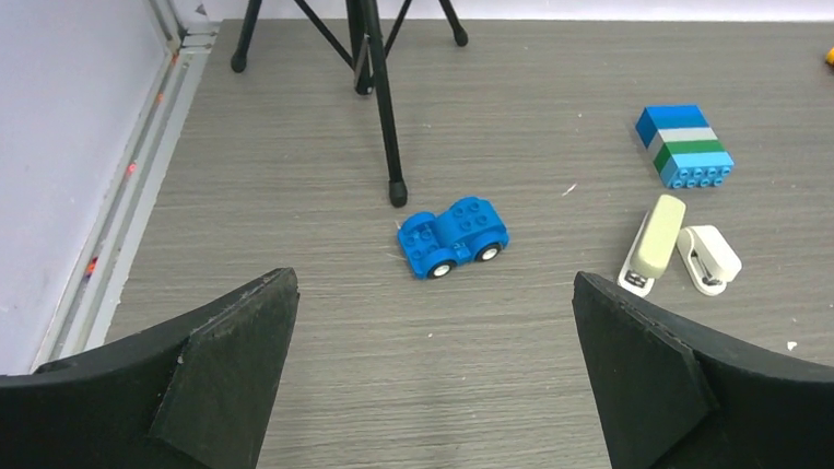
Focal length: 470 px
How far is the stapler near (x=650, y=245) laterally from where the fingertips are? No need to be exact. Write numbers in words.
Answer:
Right by eighteen centimetres
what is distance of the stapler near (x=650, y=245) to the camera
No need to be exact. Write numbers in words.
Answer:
Forty centimetres
